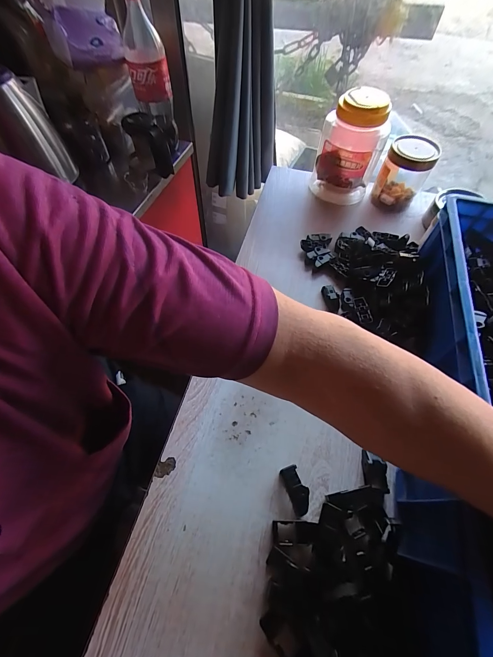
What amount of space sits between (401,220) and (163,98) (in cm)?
60.1

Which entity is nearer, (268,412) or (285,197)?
(268,412)

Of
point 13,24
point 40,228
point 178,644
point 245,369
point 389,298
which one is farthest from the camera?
point 13,24

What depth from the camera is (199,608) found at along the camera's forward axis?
0.270m

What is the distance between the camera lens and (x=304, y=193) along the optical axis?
2.002ft

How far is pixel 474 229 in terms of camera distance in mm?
441

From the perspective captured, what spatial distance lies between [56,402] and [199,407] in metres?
0.190

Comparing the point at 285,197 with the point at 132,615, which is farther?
the point at 285,197

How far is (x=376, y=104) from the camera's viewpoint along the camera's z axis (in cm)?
48.4

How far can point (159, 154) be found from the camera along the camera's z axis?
0.670 metres

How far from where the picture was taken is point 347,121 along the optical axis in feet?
1.597

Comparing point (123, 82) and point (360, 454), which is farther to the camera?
point (123, 82)

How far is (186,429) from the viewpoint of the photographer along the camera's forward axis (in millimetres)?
358

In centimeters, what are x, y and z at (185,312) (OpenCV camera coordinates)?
(-3.8, -1.0, 17.6)

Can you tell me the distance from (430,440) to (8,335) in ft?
0.862

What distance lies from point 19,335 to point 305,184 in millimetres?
624

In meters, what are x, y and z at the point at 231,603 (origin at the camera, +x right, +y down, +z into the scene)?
(-0.015, 0.275, 0.273)

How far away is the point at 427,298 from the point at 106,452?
454 millimetres

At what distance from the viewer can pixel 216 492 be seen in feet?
1.072

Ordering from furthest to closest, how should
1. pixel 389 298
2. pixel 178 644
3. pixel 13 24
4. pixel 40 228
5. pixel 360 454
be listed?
pixel 13 24 → pixel 389 298 → pixel 360 454 → pixel 178 644 → pixel 40 228

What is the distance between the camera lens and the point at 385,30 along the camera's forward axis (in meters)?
0.695

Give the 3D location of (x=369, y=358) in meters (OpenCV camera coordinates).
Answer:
(0.082, 0.020, 0.190)

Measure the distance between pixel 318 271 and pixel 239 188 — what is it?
1.306ft
